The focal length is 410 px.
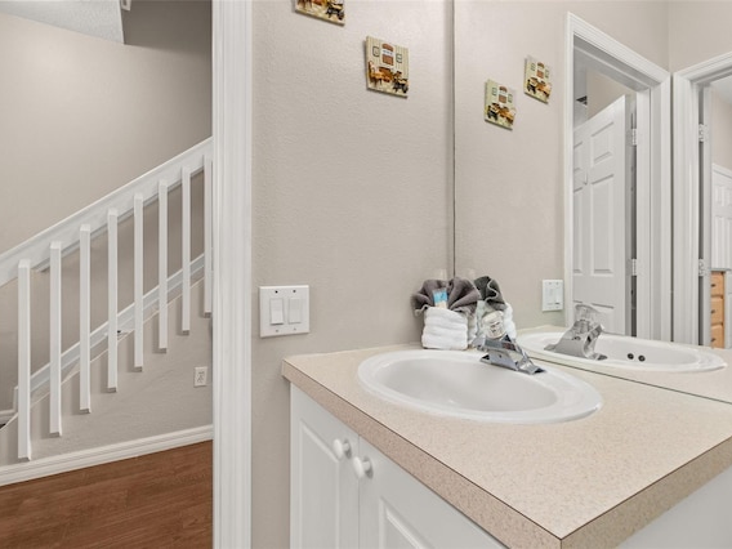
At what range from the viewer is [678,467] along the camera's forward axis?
45 centimetres

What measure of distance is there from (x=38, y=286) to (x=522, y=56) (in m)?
2.94

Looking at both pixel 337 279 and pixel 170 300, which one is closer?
pixel 337 279

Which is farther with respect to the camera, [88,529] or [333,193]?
[88,529]

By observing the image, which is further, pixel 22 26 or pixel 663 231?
pixel 22 26

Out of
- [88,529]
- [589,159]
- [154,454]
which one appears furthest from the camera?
[154,454]

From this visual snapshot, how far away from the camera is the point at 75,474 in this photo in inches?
80.6

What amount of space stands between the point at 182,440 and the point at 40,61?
8.33 feet

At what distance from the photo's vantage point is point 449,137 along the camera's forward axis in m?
1.24

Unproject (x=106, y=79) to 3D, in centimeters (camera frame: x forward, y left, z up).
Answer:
(285, 175, 132)

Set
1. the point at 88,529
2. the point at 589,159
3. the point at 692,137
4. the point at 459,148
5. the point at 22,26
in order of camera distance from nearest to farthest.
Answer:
the point at 692,137 → the point at 589,159 → the point at 459,148 → the point at 88,529 → the point at 22,26

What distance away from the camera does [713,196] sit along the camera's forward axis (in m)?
0.68

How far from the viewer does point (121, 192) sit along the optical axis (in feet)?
7.42

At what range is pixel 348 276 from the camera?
1.07 metres

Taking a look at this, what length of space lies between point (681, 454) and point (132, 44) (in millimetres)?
3614

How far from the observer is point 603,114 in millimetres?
886

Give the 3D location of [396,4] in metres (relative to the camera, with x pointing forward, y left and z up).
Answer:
(1.14, -0.08, 0.75)

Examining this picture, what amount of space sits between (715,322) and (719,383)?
100mm

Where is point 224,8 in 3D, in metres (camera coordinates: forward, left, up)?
(0.95, 0.32, 0.61)

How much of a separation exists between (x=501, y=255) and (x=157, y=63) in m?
2.98

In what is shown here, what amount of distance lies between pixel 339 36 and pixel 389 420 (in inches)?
37.5

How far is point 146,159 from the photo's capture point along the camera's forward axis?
2.99m

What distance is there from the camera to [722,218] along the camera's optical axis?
26.3 inches
